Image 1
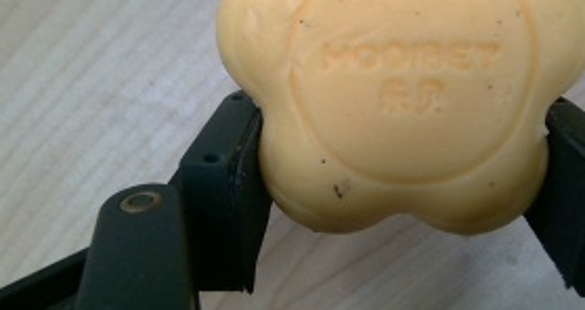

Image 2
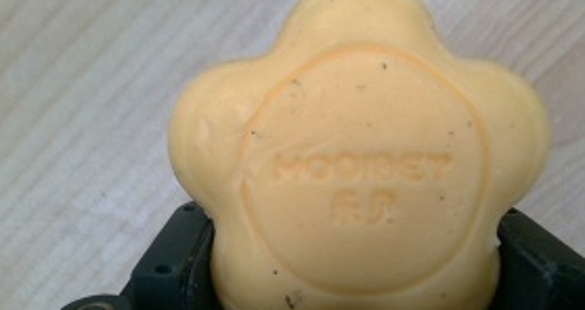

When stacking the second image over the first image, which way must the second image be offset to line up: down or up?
up

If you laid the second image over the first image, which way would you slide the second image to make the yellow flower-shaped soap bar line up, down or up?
up

